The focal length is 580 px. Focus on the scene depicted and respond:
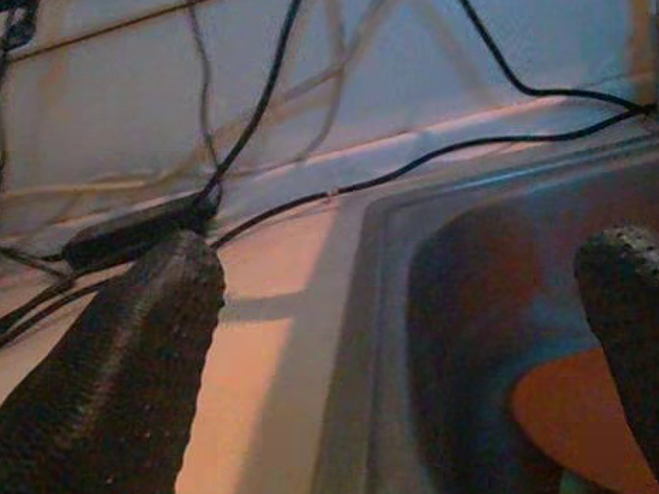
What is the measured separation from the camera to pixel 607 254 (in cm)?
9.1

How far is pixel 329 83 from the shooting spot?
512mm

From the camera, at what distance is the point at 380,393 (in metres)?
0.258

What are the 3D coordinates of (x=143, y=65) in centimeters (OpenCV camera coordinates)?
(-16.7, -16.2, 51.5)

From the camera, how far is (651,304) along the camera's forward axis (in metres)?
0.079

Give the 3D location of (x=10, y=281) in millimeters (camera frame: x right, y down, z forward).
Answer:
(-310, 33, 575)

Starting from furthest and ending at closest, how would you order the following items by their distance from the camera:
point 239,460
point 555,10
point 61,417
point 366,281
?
point 555,10, point 366,281, point 239,460, point 61,417

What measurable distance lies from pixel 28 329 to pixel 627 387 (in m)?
0.455

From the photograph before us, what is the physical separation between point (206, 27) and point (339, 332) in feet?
1.037

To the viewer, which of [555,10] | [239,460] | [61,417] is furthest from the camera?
[555,10]

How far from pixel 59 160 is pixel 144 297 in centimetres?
54.7

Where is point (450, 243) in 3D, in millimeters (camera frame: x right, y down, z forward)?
(90, -2, 420)

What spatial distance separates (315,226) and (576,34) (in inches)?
10.88

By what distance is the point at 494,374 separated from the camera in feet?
1.428

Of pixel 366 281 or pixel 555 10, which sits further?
pixel 555 10

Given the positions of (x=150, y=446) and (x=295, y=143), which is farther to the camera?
(x=295, y=143)

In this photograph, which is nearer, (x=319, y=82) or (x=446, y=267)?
(x=446, y=267)

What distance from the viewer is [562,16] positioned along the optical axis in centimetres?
46.5

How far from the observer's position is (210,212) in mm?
545

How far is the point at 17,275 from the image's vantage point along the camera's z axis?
1.911 ft

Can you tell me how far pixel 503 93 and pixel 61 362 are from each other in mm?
492

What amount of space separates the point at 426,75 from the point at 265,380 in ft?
1.064

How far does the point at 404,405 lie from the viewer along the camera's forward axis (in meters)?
0.247
